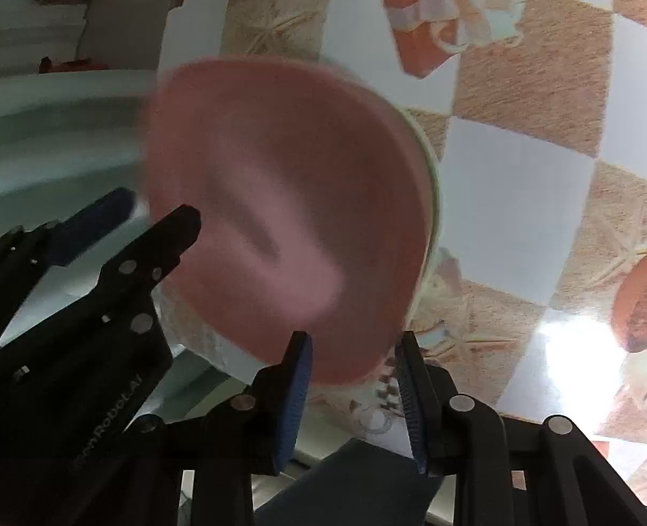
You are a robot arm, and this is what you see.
1. does the surface at (267,249) sit closer to the lens than the surface at (391,292) does
Write 1 for yes and 0 for no.
0
2. Distance, the surface at (350,305) to the surface at (446,157)? (Unit: centimeters) Just the number.
8.4
3. The surface at (391,292) is how far from the surface at (213,184)? (Unit: centimeters) Just the number.
11.2
